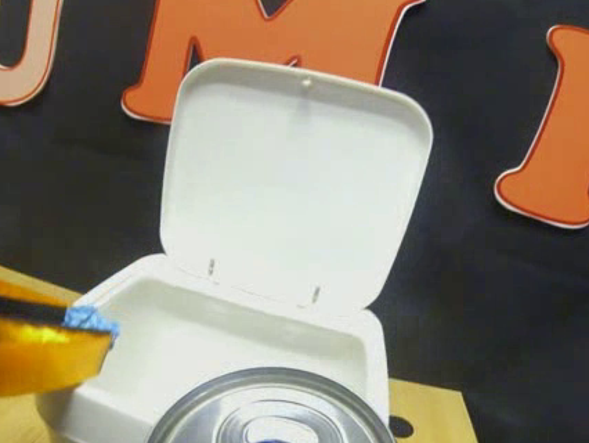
The real width of the lid at (x=297, y=144) is roughly 7.5 inches.
The lid at (x=297, y=144) lies at roughly 12.1 inches from the camera.
